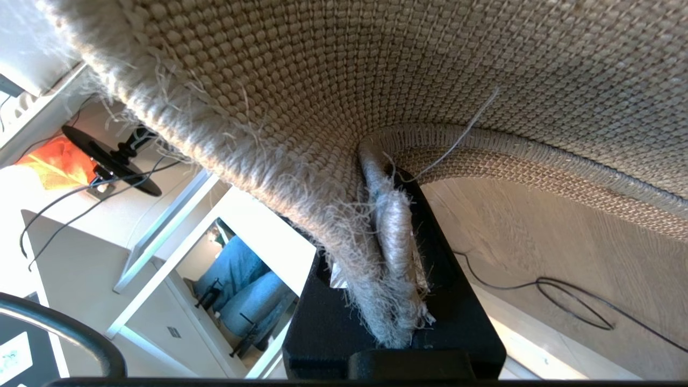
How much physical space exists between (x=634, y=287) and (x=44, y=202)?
199.8 centimetres

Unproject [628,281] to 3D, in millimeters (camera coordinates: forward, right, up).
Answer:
(579, 480, -133)

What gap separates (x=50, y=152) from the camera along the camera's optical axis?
1.360 metres

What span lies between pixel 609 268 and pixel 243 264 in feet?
3.796

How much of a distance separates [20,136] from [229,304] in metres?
0.777

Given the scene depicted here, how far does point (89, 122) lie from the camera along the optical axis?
4.717 feet

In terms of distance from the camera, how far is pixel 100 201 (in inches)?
63.93

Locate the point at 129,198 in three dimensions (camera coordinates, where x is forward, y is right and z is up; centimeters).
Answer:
(168.0, -101.5, 1.5)

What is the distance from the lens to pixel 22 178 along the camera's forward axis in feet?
4.722

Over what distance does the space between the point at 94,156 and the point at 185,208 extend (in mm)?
521

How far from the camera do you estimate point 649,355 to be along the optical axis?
79.8cm

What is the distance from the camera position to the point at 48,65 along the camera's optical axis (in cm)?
89.4

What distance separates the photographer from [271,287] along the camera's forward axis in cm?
126.3

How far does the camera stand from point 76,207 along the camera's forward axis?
1580 mm

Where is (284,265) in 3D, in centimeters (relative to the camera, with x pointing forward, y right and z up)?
(113.8, -18.3, -20.8)

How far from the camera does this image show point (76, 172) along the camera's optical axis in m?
1.420
